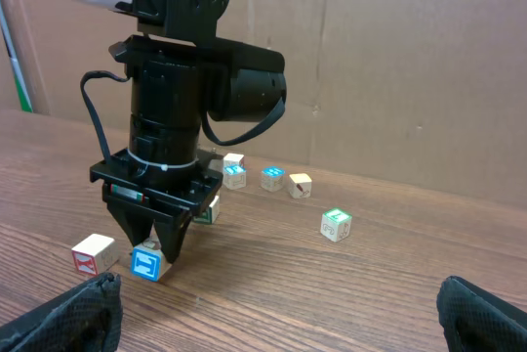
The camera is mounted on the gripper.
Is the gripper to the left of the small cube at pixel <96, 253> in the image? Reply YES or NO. NO
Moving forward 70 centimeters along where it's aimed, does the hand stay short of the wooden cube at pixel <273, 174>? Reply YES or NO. NO
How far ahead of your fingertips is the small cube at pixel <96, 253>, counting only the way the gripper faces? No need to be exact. 19 centimeters from the fingertips.
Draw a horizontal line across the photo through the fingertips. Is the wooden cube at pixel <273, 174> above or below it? The wooden cube at pixel <273, 174> appears above the fingertips in the photo.
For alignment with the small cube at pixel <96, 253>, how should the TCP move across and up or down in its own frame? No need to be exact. To center the small cube at pixel <96, 253> on the tool axis, the gripper moves 20 centimeters left and 14 centimeters down.
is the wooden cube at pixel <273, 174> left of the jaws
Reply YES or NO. YES
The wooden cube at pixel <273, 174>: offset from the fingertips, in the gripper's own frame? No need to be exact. It's 3 centimeters left, 15 centimeters down and 41 centimeters forward in the gripper's frame.
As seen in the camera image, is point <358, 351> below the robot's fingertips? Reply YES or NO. YES.
